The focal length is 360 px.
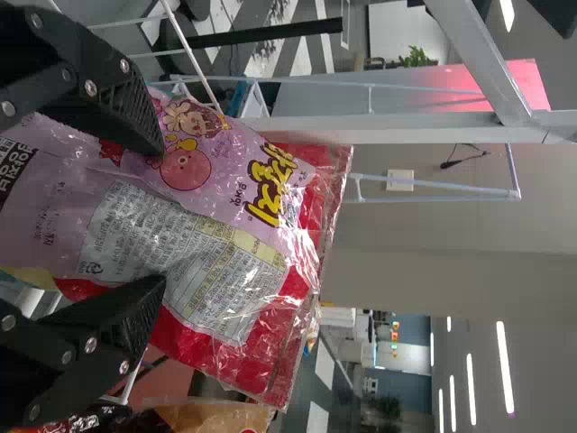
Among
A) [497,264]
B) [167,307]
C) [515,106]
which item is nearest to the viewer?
[167,307]

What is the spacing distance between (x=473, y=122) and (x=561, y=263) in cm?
144.4

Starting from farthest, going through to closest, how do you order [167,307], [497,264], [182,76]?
[182,76] → [497,264] → [167,307]

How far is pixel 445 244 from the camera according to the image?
140.7 cm

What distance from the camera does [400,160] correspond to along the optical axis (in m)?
1.683

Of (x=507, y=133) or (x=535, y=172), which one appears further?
(x=535, y=172)

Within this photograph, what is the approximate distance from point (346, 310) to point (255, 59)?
214.8cm

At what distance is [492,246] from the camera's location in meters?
1.355

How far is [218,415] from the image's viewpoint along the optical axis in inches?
5.75

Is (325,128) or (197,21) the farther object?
(197,21)

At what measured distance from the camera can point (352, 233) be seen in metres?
1.537

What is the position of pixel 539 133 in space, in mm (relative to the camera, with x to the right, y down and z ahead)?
(156, -51, 222)

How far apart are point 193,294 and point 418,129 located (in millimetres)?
177

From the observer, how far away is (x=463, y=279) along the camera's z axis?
5.145ft

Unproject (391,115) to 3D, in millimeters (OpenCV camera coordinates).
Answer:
(69, -69, 248)

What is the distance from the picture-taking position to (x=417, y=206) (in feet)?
4.939

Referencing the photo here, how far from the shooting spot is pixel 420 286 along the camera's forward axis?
171.4cm

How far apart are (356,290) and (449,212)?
68.1 cm

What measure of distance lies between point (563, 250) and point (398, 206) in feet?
1.994

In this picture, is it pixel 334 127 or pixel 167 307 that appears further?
pixel 334 127

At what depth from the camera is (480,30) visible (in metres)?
0.178

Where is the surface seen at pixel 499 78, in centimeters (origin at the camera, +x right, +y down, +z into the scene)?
(11.5, -7.6, 19.7)

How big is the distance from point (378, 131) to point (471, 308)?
1.907 meters
